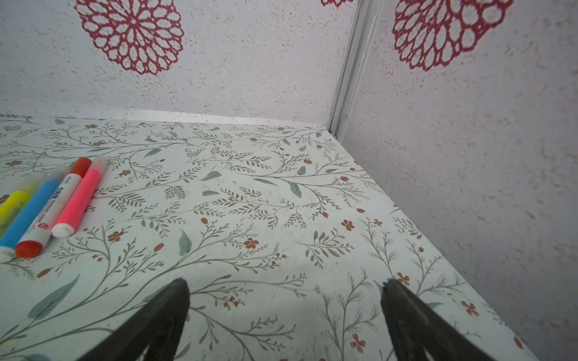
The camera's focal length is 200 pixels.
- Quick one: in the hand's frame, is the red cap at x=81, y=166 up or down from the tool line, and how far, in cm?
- 2.2 cm down
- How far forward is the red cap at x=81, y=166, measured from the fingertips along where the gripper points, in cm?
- 18.3 cm
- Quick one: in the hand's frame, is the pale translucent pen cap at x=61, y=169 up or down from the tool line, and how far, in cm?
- 2.3 cm down
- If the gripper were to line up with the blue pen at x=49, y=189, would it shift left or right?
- left
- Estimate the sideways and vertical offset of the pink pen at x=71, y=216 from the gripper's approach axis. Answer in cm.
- 21.7 cm left; 3.9 cm down
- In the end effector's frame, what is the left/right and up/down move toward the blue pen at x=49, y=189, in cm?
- 26.9 cm left; 3.0 cm down
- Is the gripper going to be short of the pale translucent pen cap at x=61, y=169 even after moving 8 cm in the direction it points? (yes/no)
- yes
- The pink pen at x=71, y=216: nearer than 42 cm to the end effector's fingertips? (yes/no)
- yes
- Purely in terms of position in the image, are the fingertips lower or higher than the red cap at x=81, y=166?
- lower
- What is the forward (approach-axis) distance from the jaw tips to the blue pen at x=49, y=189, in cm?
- 13.9 cm
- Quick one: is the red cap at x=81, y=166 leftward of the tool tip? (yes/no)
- yes
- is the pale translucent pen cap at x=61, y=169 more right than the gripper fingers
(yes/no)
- no
